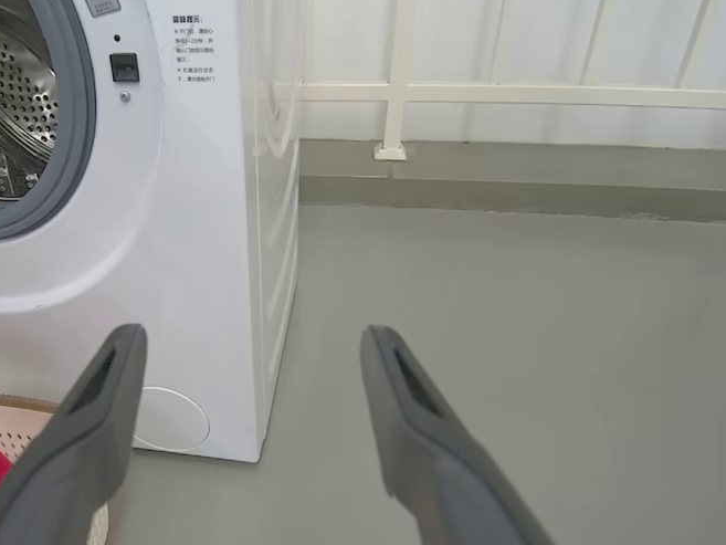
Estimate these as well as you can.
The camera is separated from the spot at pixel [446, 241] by 111 cm.
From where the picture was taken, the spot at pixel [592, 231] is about 118 cm away.
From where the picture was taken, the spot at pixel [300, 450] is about 65 cm away.
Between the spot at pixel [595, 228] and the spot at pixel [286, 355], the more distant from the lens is the spot at pixel [595, 228].
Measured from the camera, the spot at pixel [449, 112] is 133 cm away.
